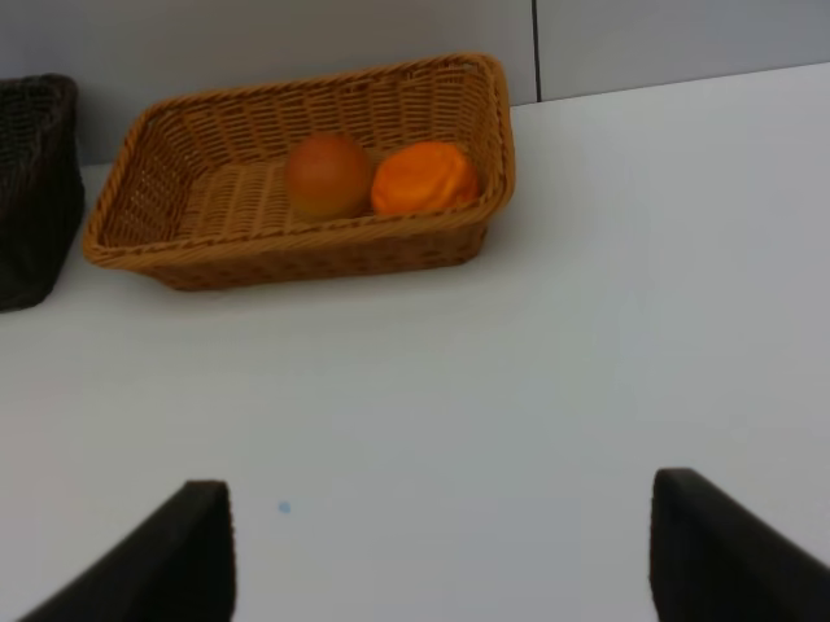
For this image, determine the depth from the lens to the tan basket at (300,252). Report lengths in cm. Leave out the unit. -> 51.0
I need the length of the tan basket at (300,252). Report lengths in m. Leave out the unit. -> 0.287
